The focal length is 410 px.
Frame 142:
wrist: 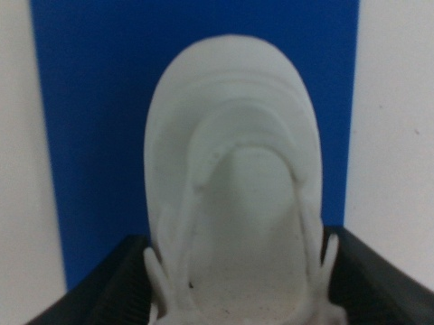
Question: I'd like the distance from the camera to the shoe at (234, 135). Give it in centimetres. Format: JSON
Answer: {"estimate_cm": 10.4}

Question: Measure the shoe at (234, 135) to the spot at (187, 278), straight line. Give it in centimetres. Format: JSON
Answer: {"estimate_cm": 3.8}

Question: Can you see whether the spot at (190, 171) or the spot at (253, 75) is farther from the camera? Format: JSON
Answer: {"estimate": "spot at (253, 75)"}

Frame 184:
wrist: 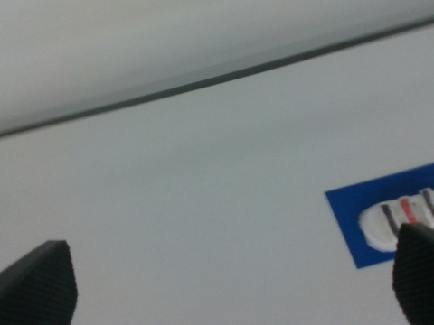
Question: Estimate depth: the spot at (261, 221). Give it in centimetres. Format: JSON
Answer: {"estimate_cm": 51.0}

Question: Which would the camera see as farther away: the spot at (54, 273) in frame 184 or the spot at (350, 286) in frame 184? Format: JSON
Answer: {"estimate": "spot at (350, 286) in frame 184"}

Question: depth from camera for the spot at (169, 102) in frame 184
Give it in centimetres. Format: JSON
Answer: {"estimate_cm": 62.3}

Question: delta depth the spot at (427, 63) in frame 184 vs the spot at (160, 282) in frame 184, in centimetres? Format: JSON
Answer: {"estimate_cm": 13.2}

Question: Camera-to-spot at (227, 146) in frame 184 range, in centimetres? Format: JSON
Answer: {"estimate_cm": 57.7}

